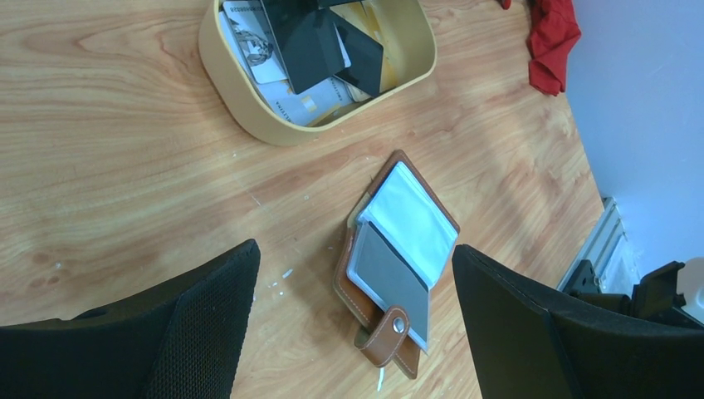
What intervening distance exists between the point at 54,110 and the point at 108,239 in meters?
0.068

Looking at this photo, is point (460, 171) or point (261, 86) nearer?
point (261, 86)

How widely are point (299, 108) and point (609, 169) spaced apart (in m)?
0.653

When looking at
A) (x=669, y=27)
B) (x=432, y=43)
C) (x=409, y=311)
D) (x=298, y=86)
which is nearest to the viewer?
(x=298, y=86)

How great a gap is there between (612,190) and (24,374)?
81.1 centimetres

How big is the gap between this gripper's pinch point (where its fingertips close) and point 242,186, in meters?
0.110

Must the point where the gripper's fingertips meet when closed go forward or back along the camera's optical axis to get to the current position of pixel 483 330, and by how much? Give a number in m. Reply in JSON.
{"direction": "back", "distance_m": 0.036}

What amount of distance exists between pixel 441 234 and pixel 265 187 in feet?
0.540

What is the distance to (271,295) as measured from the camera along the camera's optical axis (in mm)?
228

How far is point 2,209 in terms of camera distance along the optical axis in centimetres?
15.7

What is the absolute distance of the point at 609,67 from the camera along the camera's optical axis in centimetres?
58.9

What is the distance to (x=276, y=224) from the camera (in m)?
0.238

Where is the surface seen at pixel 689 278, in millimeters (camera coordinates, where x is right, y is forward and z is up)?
(338, 362, -76)

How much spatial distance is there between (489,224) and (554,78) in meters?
0.302

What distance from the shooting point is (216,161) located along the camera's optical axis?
0.219 meters

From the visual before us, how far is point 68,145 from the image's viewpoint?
0.574 ft

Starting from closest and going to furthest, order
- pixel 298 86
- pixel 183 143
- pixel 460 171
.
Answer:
pixel 183 143
pixel 298 86
pixel 460 171

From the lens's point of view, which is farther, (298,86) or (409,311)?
(409,311)

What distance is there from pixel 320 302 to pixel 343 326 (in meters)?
0.027

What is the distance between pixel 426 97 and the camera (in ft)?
1.178

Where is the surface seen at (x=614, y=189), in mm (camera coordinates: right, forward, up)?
(479, 663, 25)

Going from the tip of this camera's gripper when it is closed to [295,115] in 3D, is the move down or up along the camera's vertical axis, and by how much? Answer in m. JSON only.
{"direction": "up", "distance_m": 0.076}

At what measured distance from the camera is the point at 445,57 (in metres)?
0.392

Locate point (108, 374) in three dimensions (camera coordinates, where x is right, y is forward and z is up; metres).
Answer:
(-0.043, 0.060, -0.029)

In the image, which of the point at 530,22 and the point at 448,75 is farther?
the point at 530,22

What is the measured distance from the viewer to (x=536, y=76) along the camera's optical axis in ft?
1.715

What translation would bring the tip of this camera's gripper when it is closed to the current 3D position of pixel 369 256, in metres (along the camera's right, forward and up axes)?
(0.008, 0.100, -0.018)
